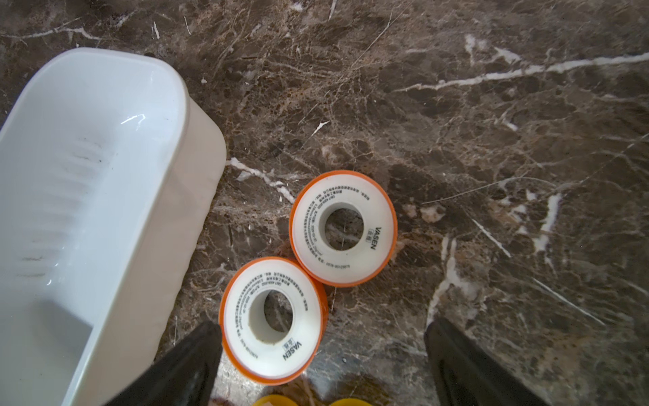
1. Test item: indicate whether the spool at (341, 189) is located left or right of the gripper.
right
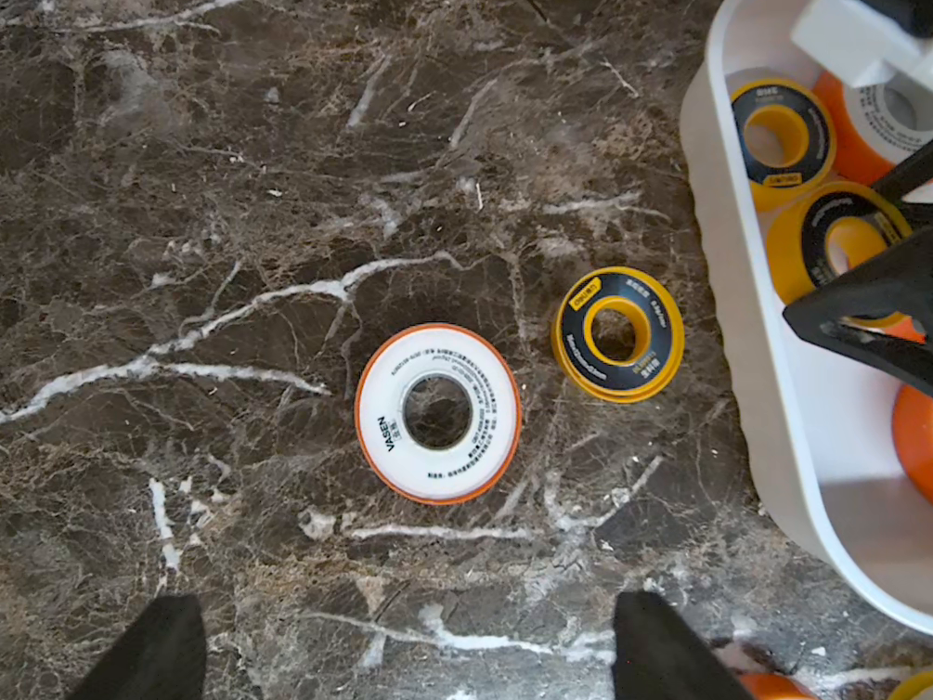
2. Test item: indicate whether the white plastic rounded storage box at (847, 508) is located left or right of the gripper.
right
